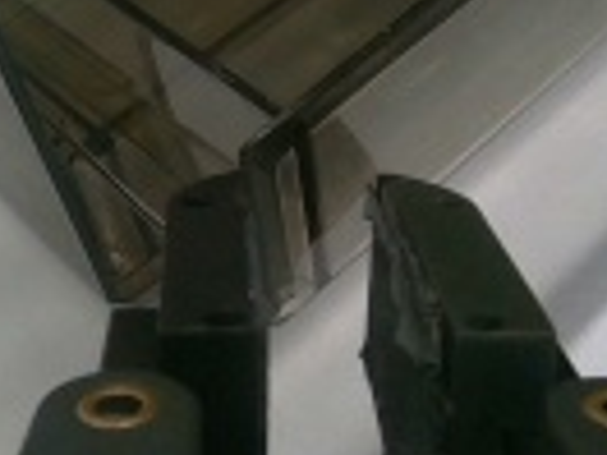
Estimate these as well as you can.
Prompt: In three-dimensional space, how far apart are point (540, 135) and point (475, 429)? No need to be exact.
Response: About 10 centimetres.

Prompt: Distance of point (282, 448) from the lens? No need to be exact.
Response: 14 centimetres from the camera.

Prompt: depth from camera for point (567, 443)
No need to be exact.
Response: I'd say 7 centimetres.

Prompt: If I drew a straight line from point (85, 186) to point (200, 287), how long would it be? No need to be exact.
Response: Around 5 centimetres.

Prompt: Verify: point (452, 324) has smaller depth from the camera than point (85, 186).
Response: Yep

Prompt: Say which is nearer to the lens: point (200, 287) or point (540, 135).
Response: Point (200, 287).

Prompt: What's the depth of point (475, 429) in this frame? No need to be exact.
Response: Estimated at 8 centimetres.

